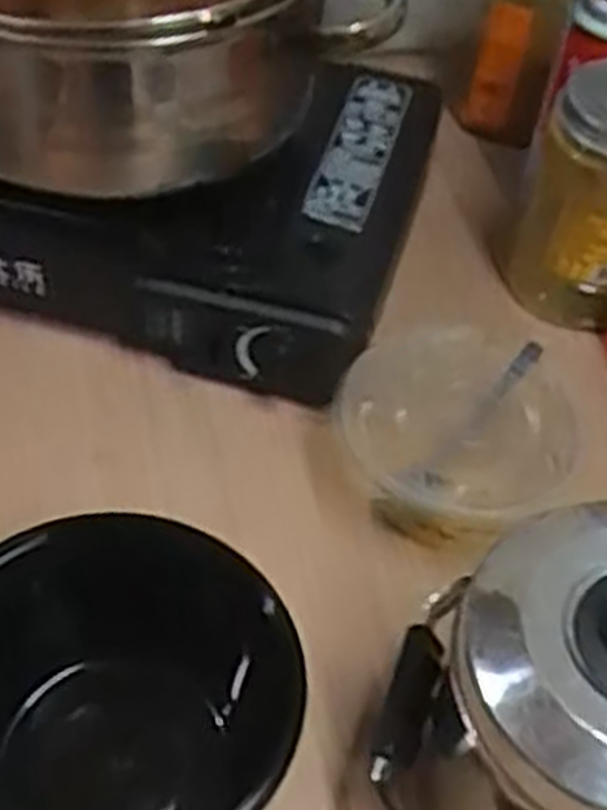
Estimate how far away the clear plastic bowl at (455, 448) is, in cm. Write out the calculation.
Endpoints: (338, 434), (580, 435)
Real span ~ 13.7 cm
Span in the image = sqrt((580 - 338)**2 + (435 - 434)**2) = 242 px
Focal length ~ 1090 px
Depth = focal length * real span / span in the image = 1090 * 13.7 / 242 = 61.7 cm
